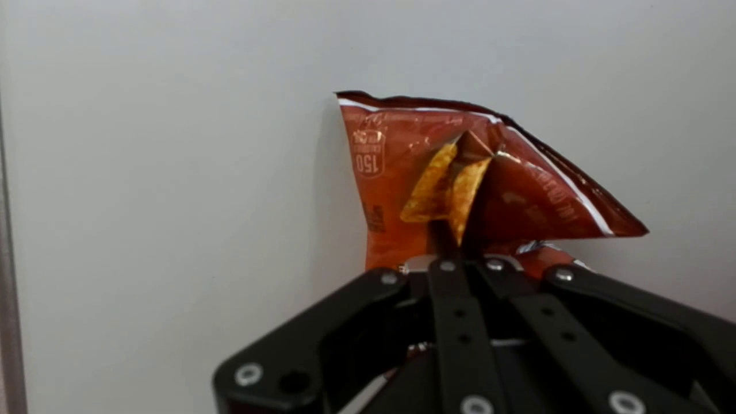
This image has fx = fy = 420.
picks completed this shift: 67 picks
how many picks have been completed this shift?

67 picks have been completed this shift.

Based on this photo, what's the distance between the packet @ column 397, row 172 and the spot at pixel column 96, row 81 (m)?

0.134 m

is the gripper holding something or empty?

holding something

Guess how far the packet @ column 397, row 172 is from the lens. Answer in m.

0.156 m

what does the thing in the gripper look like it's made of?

It looks like thin, shiny plastic or foil packaging.

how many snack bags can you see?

There is one snack bag.

